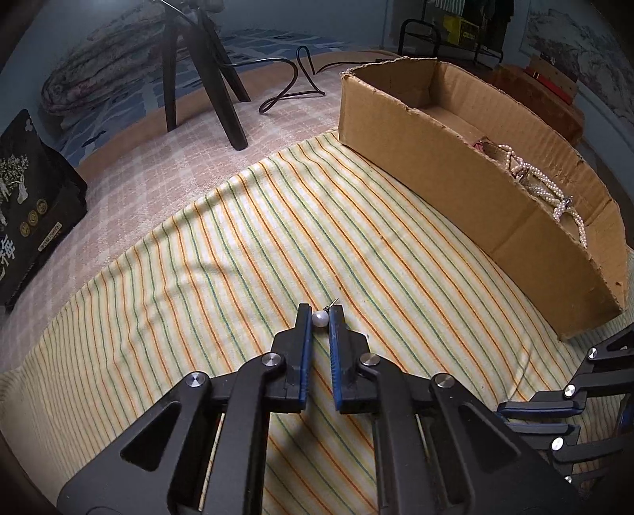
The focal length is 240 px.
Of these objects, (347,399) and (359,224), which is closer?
(347,399)

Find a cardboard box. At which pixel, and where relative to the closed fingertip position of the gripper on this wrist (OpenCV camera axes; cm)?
(436, 159), offset (6.9, -8.8, -0.7)

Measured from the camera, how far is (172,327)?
0.12 meters

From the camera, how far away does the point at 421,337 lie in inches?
4.47

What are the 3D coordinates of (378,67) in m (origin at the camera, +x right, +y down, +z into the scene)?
(0.051, -0.153, 0.158)

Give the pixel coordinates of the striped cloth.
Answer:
[238,238]

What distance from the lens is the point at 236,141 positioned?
8.07 inches

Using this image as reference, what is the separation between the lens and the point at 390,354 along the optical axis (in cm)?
11.0

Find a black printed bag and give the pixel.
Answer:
(28,198)

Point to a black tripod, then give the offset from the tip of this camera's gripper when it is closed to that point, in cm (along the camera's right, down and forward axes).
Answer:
(206, 71), offset (-9.9, -19.4, 2.7)

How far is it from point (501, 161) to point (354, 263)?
189 mm

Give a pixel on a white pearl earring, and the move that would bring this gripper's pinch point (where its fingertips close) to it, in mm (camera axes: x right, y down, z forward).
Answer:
(320, 318), offset (1, -1, -13)

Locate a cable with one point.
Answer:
(293,79)

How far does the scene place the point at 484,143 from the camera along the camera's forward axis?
17.0cm

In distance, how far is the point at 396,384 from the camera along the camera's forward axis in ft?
0.21

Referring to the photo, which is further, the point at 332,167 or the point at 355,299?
the point at 332,167

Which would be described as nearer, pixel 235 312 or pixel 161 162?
pixel 235 312

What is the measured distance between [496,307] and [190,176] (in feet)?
0.81

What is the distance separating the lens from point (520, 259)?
111 millimetres

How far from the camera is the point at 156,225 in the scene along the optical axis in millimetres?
156

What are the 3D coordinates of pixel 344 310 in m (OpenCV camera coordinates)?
(0.014, 0.031, 0.123)

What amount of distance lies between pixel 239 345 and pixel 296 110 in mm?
234

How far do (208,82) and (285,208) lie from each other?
0.15m
